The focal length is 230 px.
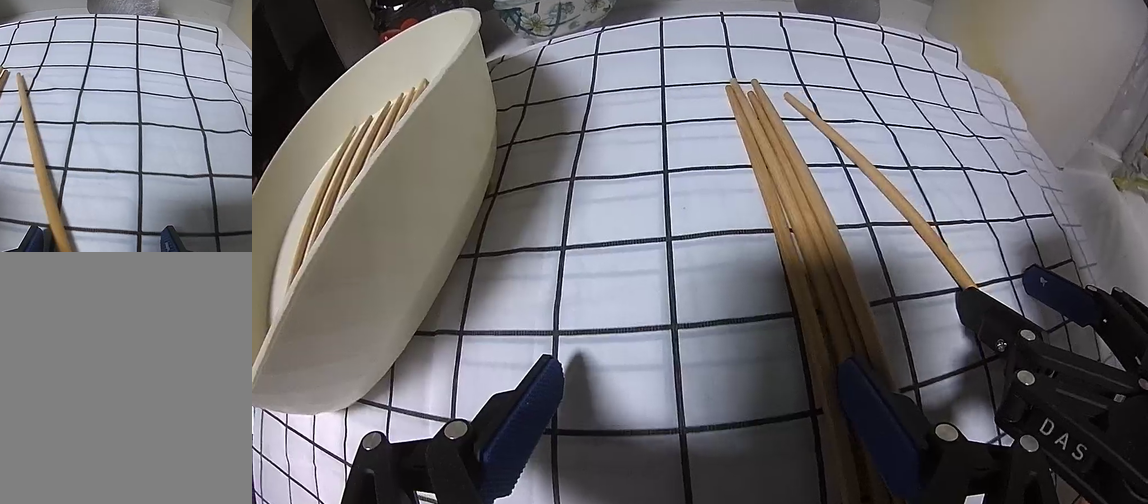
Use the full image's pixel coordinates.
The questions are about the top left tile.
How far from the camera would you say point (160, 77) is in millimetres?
217

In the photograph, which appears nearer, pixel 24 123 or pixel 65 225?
pixel 65 225

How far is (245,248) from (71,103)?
0.528ft

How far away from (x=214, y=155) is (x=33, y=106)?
0.467ft

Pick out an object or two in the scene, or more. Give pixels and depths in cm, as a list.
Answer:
- single chopstick [44,181]: 13.2 cm

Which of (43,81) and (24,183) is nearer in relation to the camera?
(24,183)

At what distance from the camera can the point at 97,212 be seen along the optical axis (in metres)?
0.123

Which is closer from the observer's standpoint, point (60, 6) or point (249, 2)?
point (249, 2)

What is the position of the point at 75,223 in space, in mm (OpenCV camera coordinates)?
(-27, 53, 118)

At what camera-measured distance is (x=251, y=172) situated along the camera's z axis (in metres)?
0.145

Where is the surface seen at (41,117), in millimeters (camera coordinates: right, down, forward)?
(-64, -8, 171)

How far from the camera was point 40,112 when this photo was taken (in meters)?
0.174

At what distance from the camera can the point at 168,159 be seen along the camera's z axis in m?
0.150

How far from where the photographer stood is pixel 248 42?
0.315 m

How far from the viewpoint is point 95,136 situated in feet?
0.525

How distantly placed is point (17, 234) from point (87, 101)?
113mm

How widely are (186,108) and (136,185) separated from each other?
8.2 centimetres

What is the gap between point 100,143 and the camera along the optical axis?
0.156 m
